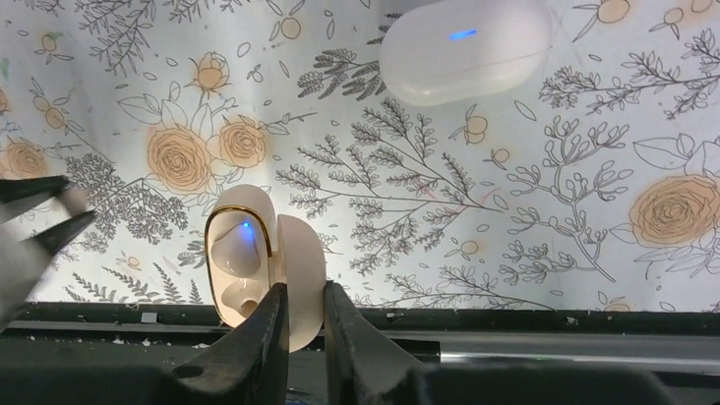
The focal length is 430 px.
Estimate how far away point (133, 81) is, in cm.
22.6
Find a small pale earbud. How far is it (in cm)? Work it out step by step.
Pixel: (233, 253)
Endpoints: (229, 230), (240, 278)
Size in pixels = sqrt((240 - 229)**2 + (278 - 230)**2) = 49 px
Actual size ~ 1.7 cm
Depth = focal length * actual size / size in pixels = 430 * 1.7 / 49 = 14.9 cm
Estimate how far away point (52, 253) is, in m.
0.200
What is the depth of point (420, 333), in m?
0.289
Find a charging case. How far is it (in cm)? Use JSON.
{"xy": [465, 46], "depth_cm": 16.6}
